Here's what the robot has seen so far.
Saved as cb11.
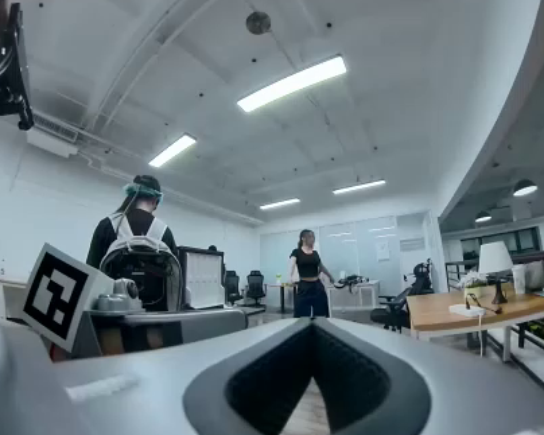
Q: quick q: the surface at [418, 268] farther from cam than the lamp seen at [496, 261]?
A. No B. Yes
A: B
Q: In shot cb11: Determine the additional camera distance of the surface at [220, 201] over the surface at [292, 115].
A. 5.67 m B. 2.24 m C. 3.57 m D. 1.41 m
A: B
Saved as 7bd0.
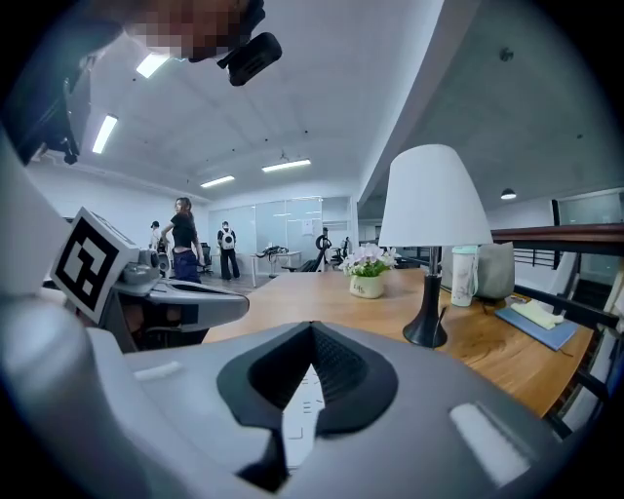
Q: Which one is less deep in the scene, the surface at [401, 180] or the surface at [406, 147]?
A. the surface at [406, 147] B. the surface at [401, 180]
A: B
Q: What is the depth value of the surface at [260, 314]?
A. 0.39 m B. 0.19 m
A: A
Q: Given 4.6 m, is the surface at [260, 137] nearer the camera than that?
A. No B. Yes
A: B
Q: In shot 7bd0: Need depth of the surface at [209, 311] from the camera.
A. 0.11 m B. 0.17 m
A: A
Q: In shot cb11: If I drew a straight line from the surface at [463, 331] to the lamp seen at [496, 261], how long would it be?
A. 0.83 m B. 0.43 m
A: B
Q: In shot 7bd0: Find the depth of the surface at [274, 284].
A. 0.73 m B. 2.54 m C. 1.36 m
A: A
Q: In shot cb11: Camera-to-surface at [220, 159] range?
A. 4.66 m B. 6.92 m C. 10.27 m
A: A
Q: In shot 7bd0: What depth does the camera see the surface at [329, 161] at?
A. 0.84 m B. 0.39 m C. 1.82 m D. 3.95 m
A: D
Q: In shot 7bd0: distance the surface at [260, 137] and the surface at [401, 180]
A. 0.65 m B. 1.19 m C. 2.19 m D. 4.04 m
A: D
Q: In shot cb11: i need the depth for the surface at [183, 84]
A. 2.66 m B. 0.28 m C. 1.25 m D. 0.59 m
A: A
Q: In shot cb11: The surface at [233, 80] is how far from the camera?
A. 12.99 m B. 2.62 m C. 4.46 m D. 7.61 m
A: B
